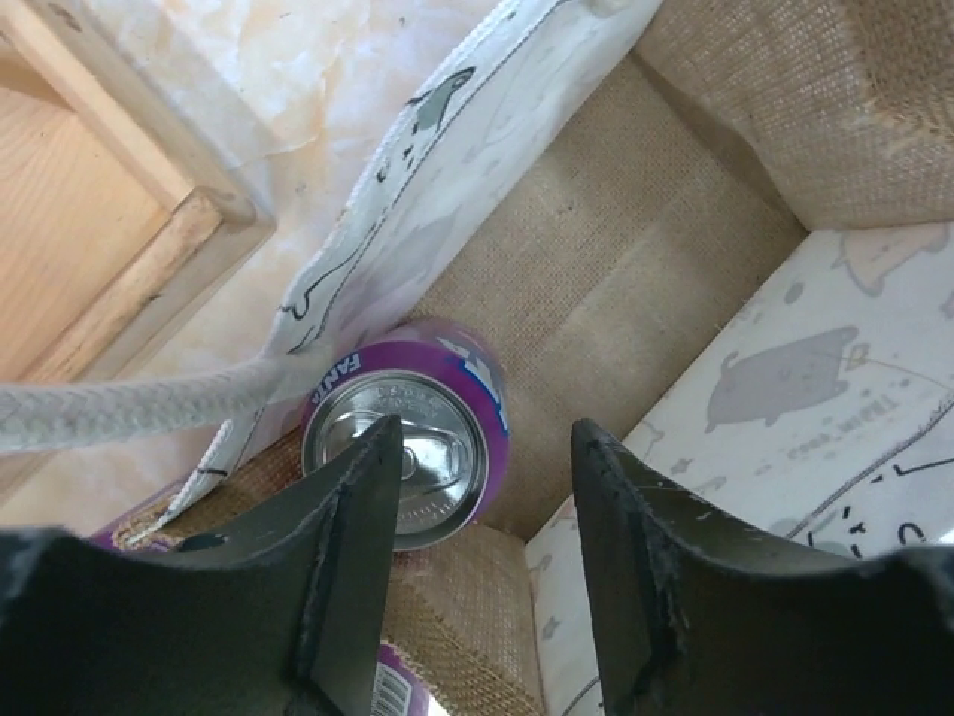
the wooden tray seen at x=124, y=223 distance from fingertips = 22.1 cm.
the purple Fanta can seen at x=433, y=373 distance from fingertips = 2.7 cm.
